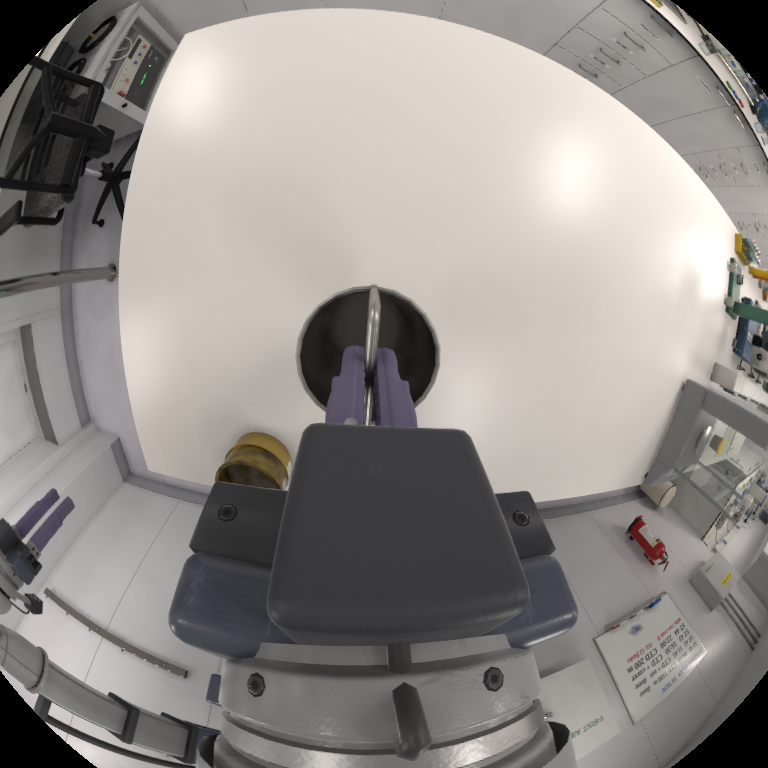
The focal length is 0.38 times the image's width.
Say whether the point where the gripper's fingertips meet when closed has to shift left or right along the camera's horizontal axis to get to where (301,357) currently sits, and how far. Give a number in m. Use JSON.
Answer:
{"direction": "left", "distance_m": 0.044}

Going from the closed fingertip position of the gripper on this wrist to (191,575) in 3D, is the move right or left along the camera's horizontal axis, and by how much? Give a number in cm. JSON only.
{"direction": "left", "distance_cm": 2.7}

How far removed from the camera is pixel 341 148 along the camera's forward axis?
0.937 feet

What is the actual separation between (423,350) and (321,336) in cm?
8.9

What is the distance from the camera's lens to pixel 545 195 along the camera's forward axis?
1.043 ft

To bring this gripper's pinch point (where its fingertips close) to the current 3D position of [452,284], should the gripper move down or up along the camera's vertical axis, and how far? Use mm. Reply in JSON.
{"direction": "up", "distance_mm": 118}

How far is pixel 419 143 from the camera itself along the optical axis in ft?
0.947

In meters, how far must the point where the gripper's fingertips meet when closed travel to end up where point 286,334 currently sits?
0.241

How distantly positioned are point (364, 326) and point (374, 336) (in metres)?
0.141

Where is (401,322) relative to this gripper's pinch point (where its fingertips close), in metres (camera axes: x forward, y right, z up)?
(0.110, 0.026, 0.046)

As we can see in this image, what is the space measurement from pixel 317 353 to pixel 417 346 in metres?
0.080

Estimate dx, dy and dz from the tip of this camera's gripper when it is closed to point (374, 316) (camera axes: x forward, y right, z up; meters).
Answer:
(-0.030, 0.004, 0.019)

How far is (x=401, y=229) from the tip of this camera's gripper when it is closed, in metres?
0.248

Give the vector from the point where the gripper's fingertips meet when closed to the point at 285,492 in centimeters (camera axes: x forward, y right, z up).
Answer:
(-10.8, -1.4, -3.9)

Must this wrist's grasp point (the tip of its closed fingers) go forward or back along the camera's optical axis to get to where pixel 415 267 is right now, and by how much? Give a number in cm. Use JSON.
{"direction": "forward", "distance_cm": 18.3}

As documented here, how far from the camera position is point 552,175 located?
0.305 metres

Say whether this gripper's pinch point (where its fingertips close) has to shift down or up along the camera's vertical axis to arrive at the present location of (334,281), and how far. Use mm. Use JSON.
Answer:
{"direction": "up", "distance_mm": 117}

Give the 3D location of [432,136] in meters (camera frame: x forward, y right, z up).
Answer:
(0.285, 0.065, 0.333)

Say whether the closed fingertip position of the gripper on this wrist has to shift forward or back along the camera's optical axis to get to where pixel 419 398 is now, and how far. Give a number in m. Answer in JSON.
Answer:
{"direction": "forward", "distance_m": 0.022}

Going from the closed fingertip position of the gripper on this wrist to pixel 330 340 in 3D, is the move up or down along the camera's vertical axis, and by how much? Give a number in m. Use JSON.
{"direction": "up", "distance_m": 0.029}
